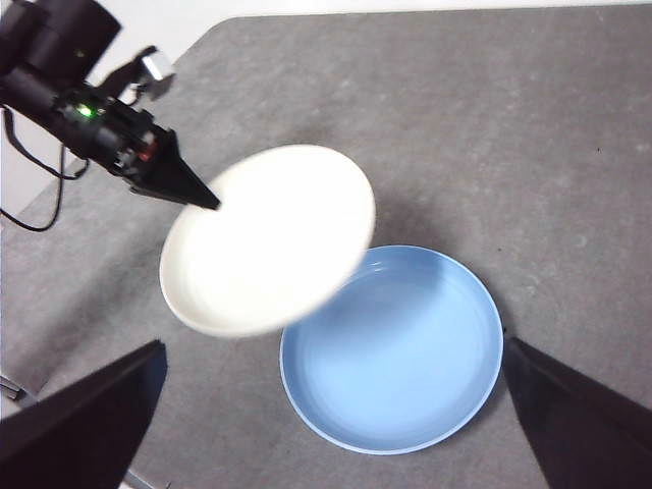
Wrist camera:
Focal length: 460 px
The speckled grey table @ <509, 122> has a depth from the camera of 0.555 m.
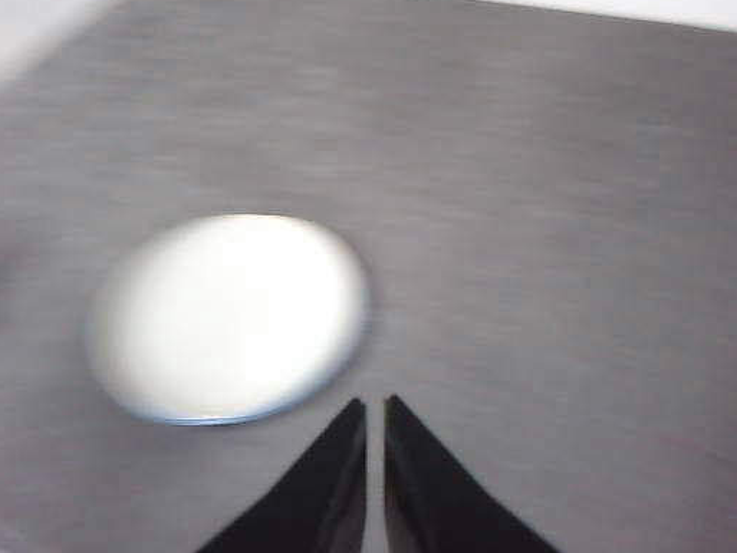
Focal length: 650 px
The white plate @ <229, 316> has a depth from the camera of 0.565 m.
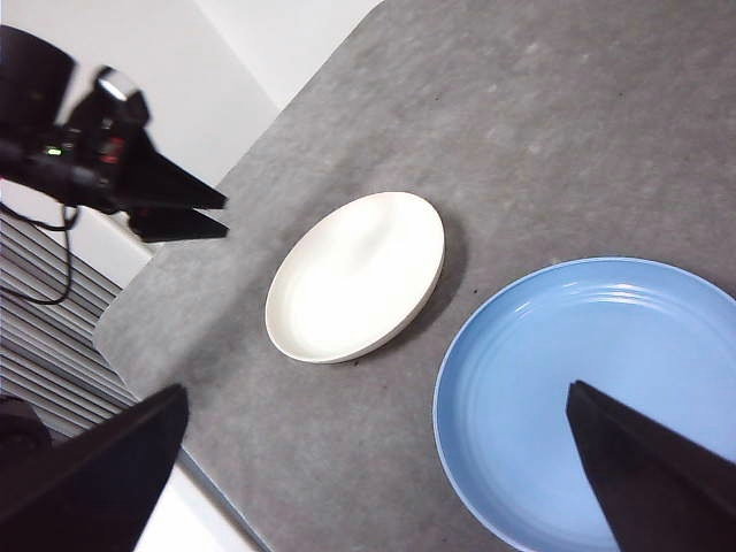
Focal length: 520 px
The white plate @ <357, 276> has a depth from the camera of 0.519 m.
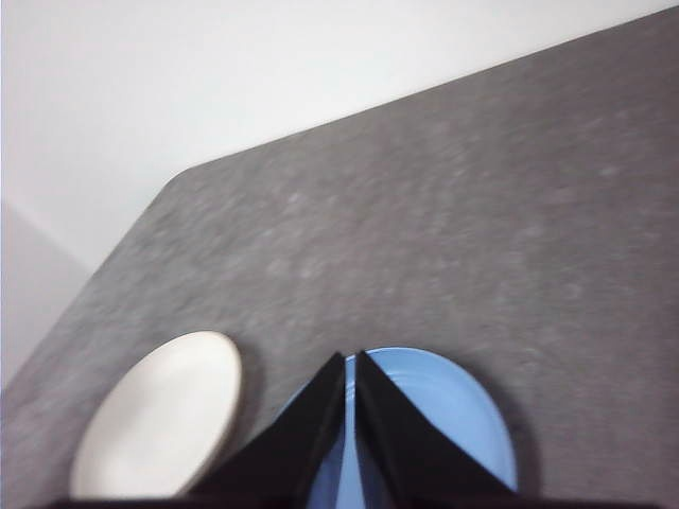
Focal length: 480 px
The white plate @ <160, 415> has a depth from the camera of 0.505 m.
